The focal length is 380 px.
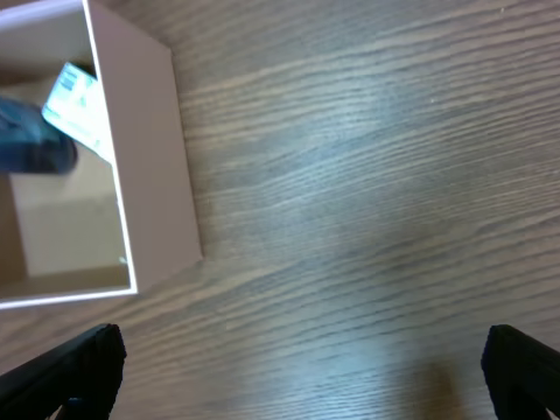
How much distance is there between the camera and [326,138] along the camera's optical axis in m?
0.31

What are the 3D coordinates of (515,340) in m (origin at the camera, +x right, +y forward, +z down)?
(0.051, 0.080, 0.028)

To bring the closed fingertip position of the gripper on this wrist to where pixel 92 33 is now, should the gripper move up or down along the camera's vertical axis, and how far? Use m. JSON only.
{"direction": "up", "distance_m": 0.140}

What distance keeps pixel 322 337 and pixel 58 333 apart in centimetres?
25.8

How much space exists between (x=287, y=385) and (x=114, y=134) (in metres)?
0.25

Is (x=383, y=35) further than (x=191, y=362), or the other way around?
(x=191, y=362)

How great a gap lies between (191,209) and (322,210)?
0.367ft

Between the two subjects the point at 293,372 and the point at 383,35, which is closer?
the point at 383,35

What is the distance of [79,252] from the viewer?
36.3cm

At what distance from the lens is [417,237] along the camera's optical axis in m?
0.30

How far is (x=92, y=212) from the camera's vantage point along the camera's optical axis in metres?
0.36

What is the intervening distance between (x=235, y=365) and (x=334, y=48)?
28.5 cm

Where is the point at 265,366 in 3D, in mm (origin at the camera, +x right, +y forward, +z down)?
(-12, 336, 139)

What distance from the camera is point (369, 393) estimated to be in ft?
1.04

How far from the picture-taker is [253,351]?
33.7 cm

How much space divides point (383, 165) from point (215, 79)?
0.16m

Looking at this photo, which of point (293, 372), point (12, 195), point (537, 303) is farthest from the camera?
point (12, 195)

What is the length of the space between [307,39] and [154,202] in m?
0.18

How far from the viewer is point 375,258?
1.008 feet

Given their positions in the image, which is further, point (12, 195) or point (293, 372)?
point (12, 195)

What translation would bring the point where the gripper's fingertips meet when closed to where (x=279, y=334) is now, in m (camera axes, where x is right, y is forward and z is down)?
(-0.004, 0.236, 0.074)

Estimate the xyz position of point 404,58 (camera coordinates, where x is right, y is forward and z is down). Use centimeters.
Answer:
(9.7, 29.0, -11.8)

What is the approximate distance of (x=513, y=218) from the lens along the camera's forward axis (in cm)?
28.2

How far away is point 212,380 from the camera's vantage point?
0.35 metres

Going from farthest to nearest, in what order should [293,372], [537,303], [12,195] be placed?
[12,195] → [293,372] → [537,303]

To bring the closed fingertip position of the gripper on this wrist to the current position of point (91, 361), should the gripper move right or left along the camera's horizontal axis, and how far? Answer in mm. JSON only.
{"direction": "left", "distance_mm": 45}

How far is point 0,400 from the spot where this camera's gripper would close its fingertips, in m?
0.06
